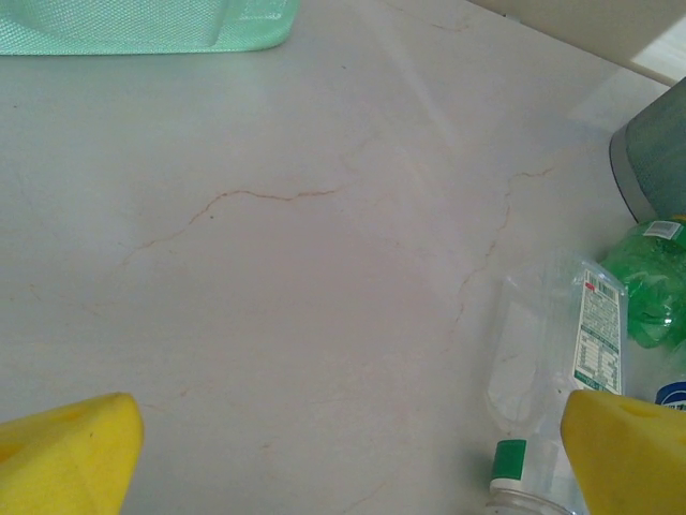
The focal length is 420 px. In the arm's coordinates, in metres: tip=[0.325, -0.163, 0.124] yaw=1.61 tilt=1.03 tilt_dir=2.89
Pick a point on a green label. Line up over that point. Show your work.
Green label: pixel (508, 464)
Going straight down, the gripper lands at: (240, 453)
Offset right in the image: about 0.121 m
Offset up in the image: about -0.004 m
Image right, in the arm's axes = (cos(yaw), sin(yaw)) = (cos(1.61), sin(1.61)) = (-0.039, 0.999)
Image up, in the arm's axes = (-sin(yaw), cos(yaw)) = (-0.999, -0.039)
Move = offset right * image right + offset up * image up = 0.121 * (-0.039, 0.999) + (-0.004) * (-0.999, -0.039) = (-0.001, 0.121) m
Goal = tip + move = (0.325, -0.163) + (-0.001, 0.121) = (0.324, -0.042) m
Distance to move = sqrt((-0.001)^2 + 0.121^2) = 0.121 m
Lined up already (within 0.02 m)? 0.121 >= 0.02, so no
